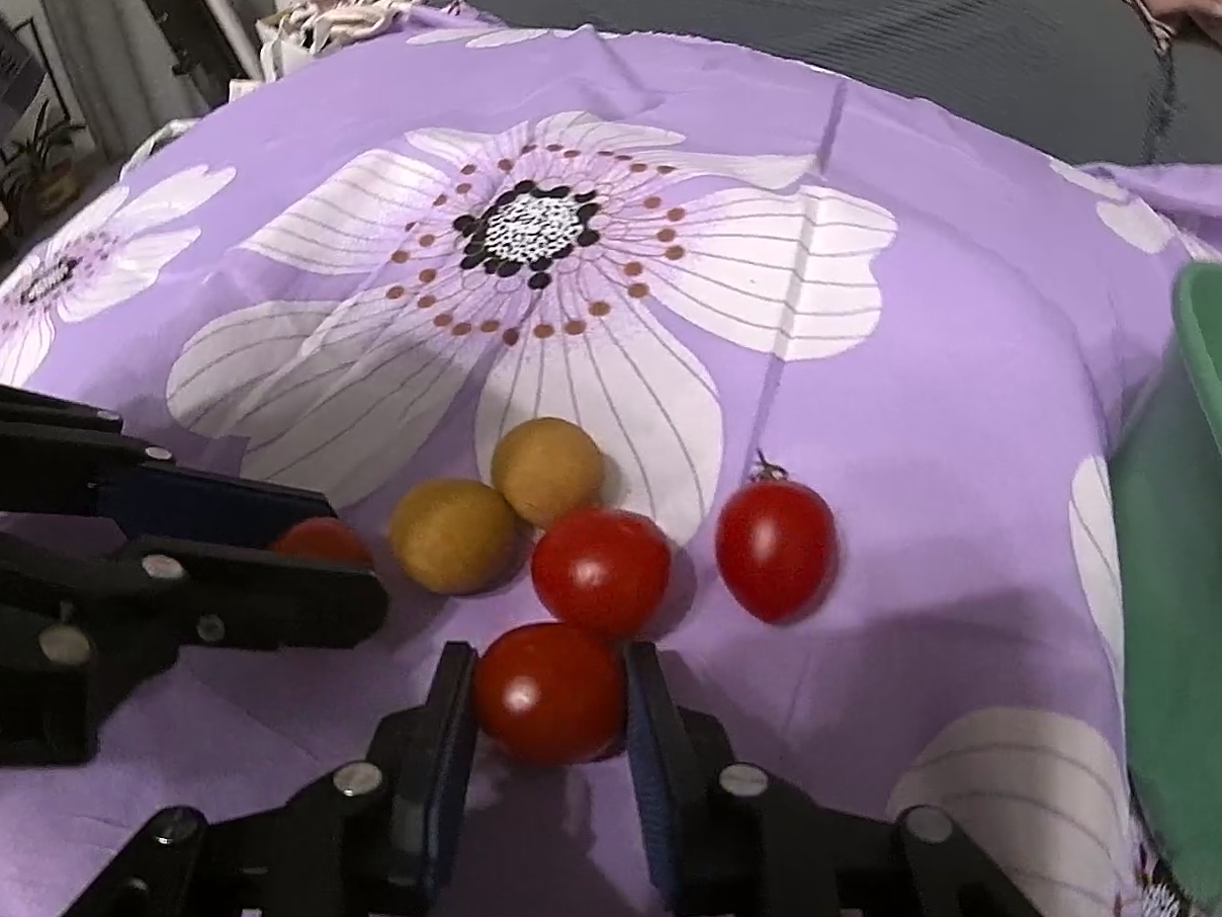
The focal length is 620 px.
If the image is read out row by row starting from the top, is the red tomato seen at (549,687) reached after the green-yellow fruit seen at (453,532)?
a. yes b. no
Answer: a
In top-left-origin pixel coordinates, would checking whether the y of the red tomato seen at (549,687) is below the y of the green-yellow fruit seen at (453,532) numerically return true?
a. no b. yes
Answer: a
